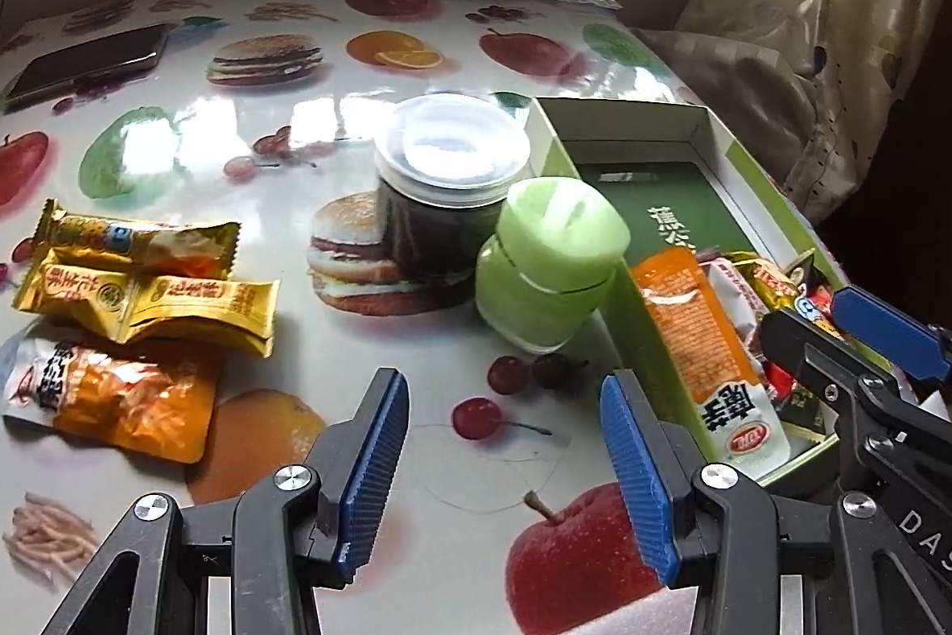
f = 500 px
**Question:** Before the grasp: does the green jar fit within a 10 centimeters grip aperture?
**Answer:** Yes.

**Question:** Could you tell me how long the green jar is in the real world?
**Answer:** 7.5 centimeters.

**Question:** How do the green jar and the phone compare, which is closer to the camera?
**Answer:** The green jar.

